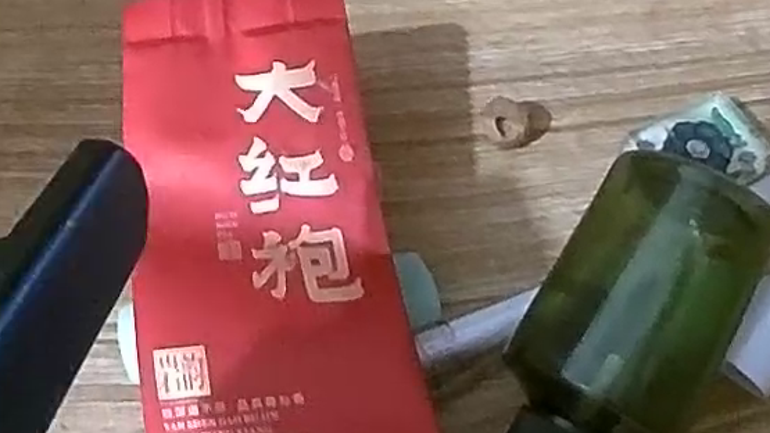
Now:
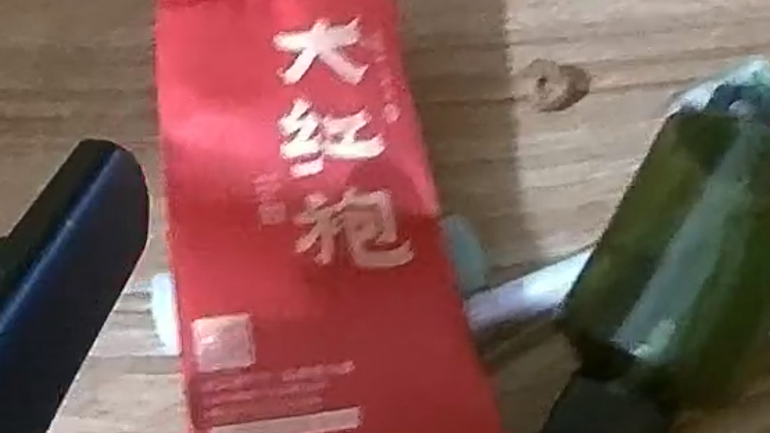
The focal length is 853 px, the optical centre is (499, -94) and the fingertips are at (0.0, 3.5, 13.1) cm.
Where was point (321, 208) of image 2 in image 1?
[276, 245]
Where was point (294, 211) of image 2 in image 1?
[251, 248]
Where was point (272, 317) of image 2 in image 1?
[228, 349]
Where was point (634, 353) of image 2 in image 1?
[582, 387]
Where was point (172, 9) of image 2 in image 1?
[137, 50]
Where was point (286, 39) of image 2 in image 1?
[246, 80]
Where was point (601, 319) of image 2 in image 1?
[549, 355]
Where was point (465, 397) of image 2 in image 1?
[413, 429]
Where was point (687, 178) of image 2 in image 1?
[638, 217]
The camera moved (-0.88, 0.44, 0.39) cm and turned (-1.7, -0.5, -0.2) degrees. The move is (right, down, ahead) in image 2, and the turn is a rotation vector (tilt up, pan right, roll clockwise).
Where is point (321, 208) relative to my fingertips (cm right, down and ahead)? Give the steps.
Same point in image 1: (276, 245)
Lens distortion: too large to triangulate
Depth by eye ≈ 15.9 cm
Right of the camera ≈ -3.5 cm
Down from the camera ≈ 6.0 cm
Offset = (right, down, depth) - fingertips = (-3.5, 6.0, 15.9) - (0.0, 3.5, 13.1) = (-3.5, 2.5, 2.8) cm
Between the fingers? no
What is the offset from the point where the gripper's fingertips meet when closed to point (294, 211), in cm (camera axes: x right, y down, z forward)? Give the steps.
Same point in image 1: (251, 248)
Lens distortion: too large to triangulate
Depth by eye ≈ 15.8 cm
Right of the camera ≈ -4.0 cm
Down from the camera ≈ 6.1 cm
Offset = (right, down, depth) - fingertips = (-4.0, 6.1, 15.8) - (0.0, 3.5, 13.1) = (-4.0, 2.6, 2.7) cm
Between the fingers? no
